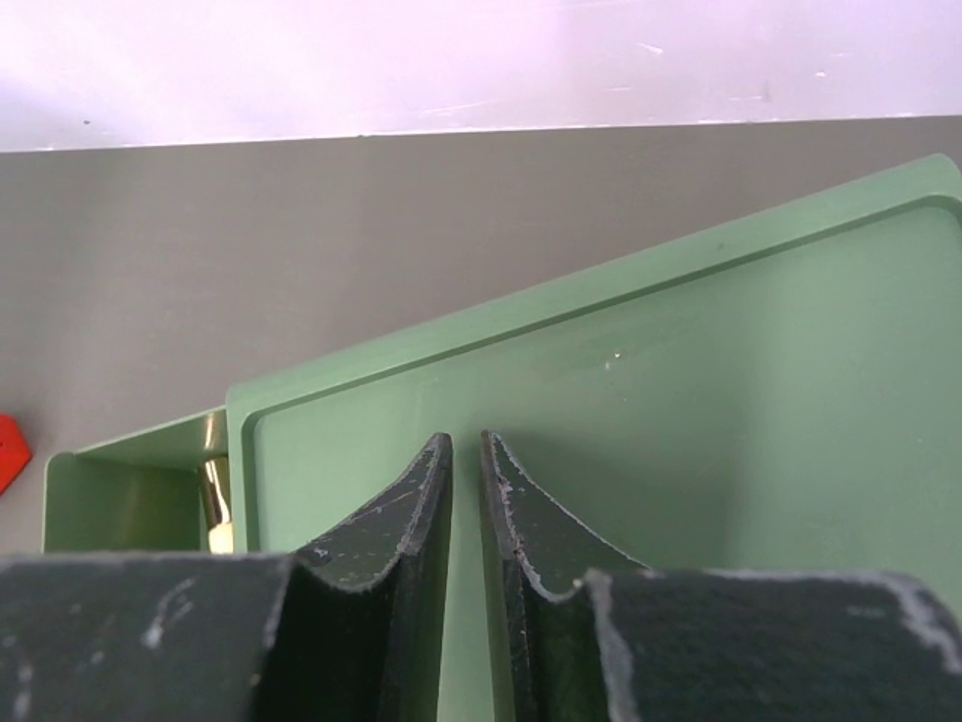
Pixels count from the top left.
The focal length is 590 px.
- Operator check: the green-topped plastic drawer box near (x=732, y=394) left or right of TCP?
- Right.
